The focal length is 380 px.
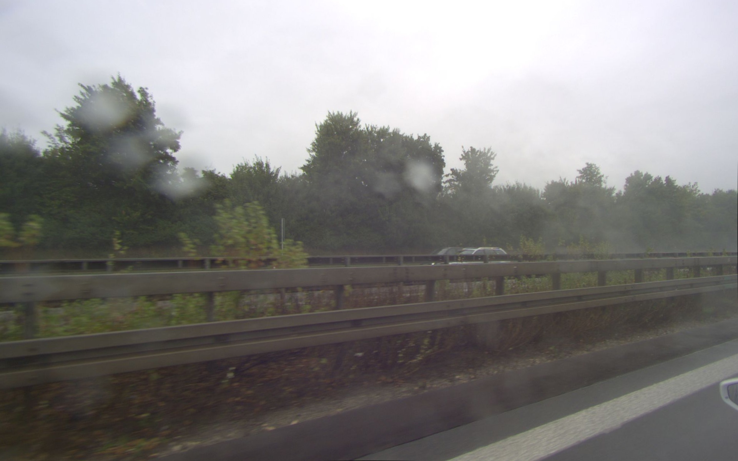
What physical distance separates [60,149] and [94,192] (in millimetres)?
2943

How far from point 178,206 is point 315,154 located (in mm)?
11297

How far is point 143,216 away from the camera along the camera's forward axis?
2525cm

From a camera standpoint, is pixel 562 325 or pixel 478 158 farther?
pixel 478 158

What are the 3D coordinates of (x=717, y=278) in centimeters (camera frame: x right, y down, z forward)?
(810, 102, 887)

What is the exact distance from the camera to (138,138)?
78.8 ft

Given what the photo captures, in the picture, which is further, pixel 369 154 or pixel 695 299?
pixel 369 154

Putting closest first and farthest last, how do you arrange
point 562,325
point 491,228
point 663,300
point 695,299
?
point 562,325 → point 663,300 → point 695,299 → point 491,228

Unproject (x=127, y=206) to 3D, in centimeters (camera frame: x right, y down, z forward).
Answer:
(-1555, -167, 2403)

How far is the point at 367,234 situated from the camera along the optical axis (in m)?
32.1

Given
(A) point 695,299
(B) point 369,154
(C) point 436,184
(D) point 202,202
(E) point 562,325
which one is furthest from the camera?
(C) point 436,184

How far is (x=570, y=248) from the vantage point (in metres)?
11.5

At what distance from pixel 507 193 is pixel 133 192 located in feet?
125

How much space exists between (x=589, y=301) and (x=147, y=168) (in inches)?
1018

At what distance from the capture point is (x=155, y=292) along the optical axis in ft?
10.5

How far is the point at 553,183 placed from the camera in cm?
5223

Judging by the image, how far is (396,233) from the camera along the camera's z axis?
3290 centimetres

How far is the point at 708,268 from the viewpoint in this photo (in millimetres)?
9682

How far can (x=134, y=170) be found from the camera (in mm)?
24205

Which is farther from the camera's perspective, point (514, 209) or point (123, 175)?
point (514, 209)

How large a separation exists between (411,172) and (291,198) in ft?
39.6

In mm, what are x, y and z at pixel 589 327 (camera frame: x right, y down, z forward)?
(3517, 1465, 6129)

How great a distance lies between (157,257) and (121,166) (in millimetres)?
21804
